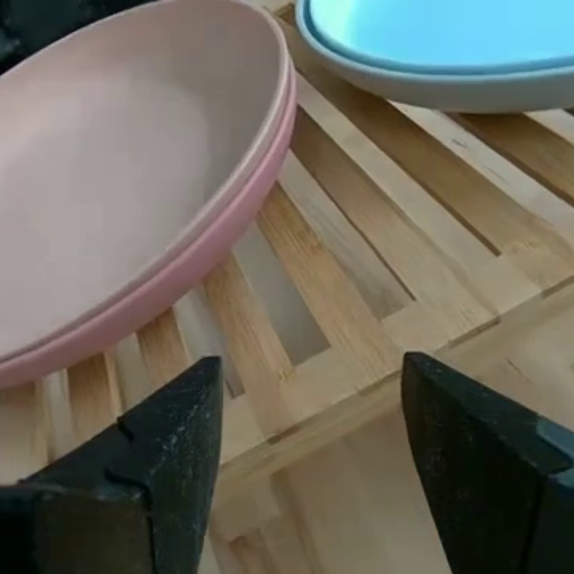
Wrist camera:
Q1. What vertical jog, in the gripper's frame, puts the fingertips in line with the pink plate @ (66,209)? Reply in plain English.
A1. Moving 1.2 centimetres up aligns it.

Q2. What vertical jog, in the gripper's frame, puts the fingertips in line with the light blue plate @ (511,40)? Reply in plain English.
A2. Moving 7.5 centimetres up aligns it.

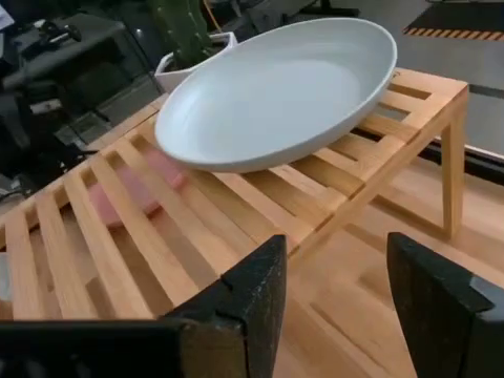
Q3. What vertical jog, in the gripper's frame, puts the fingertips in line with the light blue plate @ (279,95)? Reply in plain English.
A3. Moving 3.0 centimetres up aligns it.

